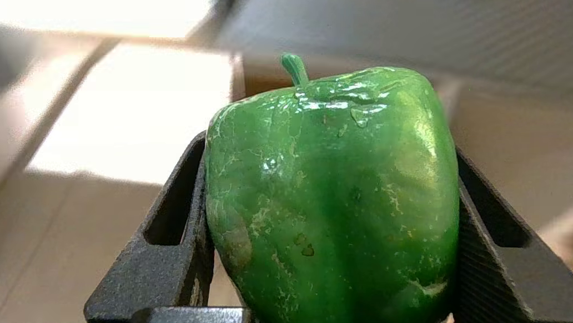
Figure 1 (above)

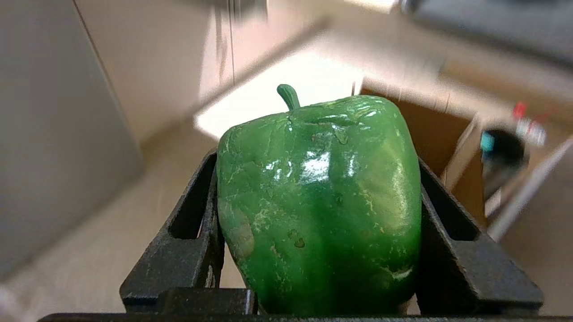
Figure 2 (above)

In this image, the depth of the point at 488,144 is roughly 0.97 metres.
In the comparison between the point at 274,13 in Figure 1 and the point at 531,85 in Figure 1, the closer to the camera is the point at 531,85 in Figure 1.
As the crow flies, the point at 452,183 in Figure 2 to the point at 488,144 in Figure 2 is 0.19 metres.
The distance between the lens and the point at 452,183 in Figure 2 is 0.94 metres.
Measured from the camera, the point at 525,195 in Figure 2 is 0.96 metres away.
